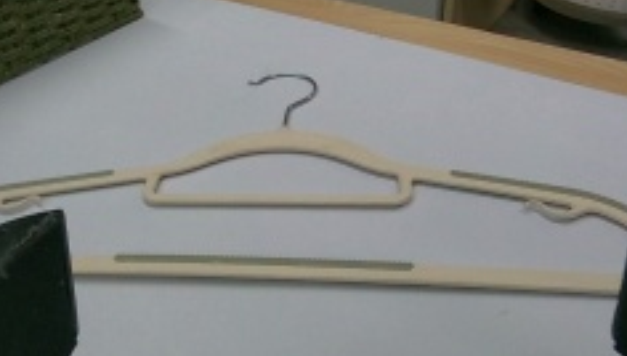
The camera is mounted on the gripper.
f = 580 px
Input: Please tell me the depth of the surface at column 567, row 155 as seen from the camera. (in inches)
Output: 13.6 inches
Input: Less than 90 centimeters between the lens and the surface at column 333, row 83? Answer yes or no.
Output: yes
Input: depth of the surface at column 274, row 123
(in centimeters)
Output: 38.7 centimeters
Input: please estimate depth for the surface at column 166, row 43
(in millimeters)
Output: 492 millimeters
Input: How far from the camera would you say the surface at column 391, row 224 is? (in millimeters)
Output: 305 millimeters
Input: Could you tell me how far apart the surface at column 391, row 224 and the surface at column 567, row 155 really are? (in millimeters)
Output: 122 millimeters
